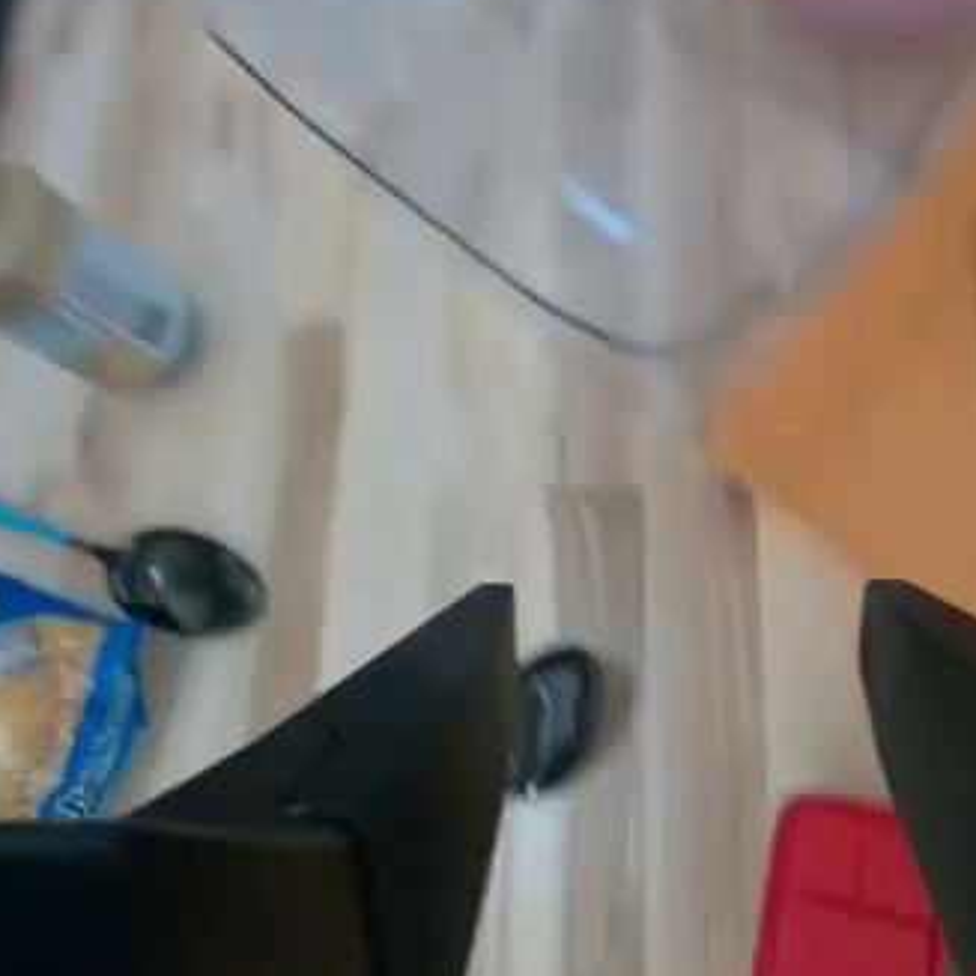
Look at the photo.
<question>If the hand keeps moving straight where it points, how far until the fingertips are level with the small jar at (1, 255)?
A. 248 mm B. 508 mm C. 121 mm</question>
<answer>A.</answer>
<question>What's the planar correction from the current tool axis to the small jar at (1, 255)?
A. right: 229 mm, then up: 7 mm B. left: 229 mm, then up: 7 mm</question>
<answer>B.</answer>
